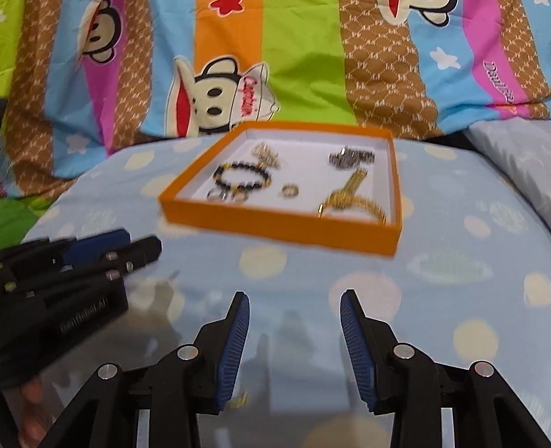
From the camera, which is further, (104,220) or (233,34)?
(233,34)

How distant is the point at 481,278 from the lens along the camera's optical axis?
0.167 metres

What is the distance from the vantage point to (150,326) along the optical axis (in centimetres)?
17.1

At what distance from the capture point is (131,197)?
308mm

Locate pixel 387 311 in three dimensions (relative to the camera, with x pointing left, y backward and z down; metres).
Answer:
(-0.072, -0.163, 0.056)

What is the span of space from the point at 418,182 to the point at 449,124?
182mm

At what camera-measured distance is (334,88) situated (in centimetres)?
44.0

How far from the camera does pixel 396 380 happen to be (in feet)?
0.211

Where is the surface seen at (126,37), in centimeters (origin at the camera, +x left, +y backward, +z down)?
(37.1, -49.1, -45.4)

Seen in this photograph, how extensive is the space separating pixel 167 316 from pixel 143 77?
550 mm

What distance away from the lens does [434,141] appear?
38.9 cm

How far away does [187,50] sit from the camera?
16.84 inches

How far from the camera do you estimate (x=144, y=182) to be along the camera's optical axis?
0.332 meters

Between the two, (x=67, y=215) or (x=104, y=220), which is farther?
(x=67, y=215)

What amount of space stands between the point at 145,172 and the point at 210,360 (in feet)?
1.116

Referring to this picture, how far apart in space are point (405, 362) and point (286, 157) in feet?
0.993

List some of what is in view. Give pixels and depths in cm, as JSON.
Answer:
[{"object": "box", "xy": [284, 222], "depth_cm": 20.9}]
